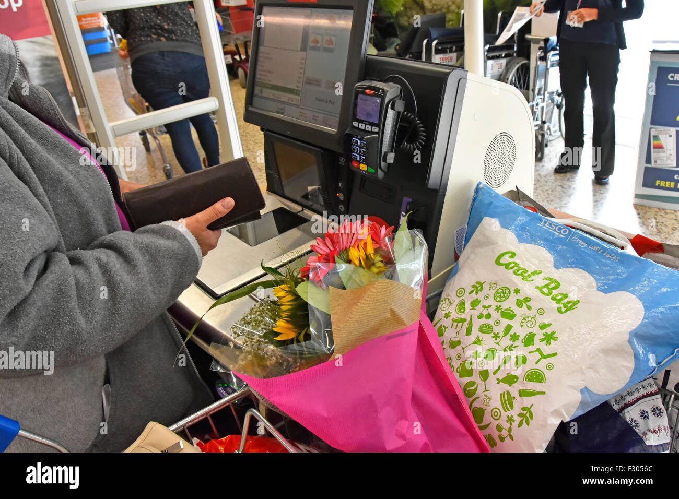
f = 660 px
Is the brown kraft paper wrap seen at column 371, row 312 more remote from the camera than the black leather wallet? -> No.
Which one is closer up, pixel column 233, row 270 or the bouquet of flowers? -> The bouquet of flowers.
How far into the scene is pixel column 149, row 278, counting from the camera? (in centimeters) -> ~83.0 cm.
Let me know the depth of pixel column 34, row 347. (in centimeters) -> ~75.2 cm.
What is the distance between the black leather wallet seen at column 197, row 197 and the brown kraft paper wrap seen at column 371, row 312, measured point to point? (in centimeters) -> ~37.1 cm.
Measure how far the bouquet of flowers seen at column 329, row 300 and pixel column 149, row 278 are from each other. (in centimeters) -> ~23.8 cm.
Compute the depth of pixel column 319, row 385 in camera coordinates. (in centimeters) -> ~73.8 cm.
